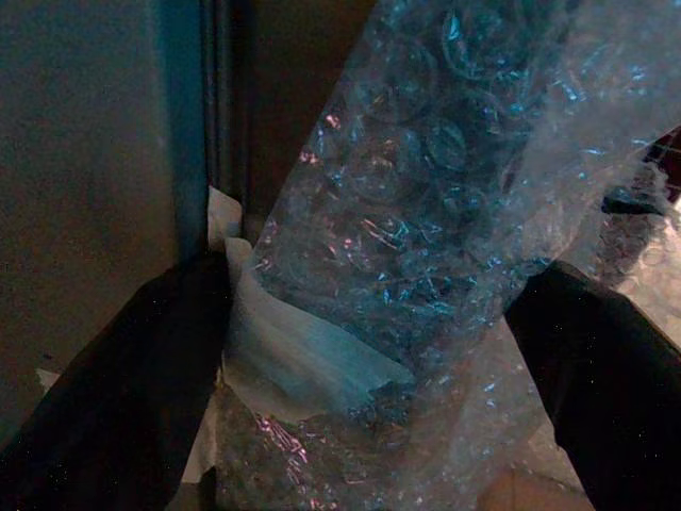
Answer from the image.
the wrap @ (425, 214) camera depth (metres) ... 0.076
the spot at pixel (288, 211) camera distance (metres) ... 0.081
the spot at pixel (227, 70) distance from the wrap @ (425, 214) (metres) ... 0.042
depth at the spot at pixel (189, 217) (metres) ... 0.093
the spot at pixel (181, 55) distance to camera (metres) ... 0.070
